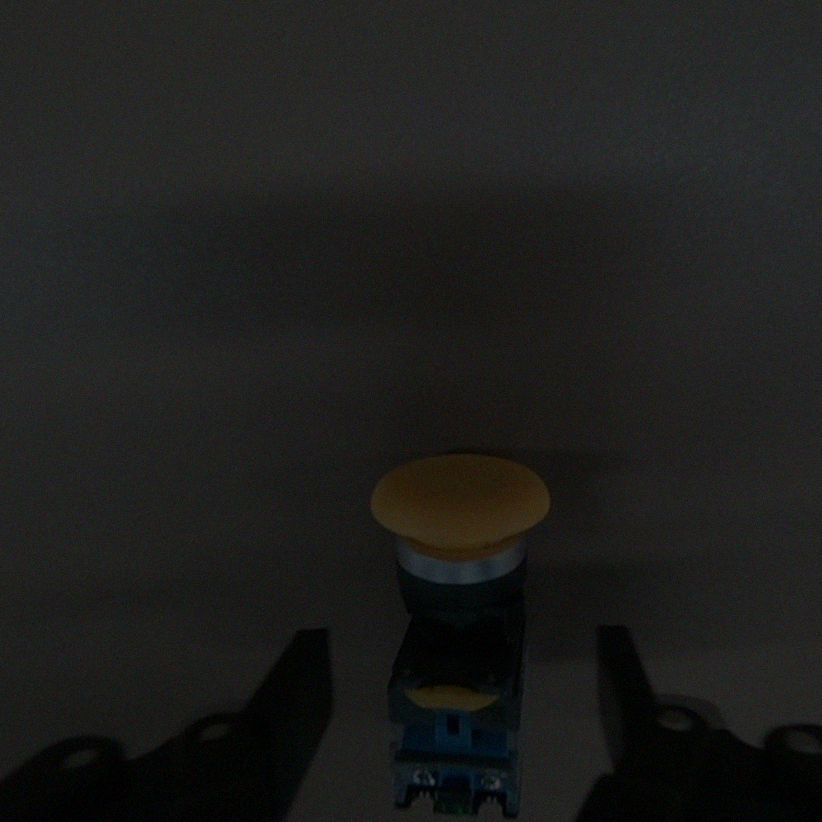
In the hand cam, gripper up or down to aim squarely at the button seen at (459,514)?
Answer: up
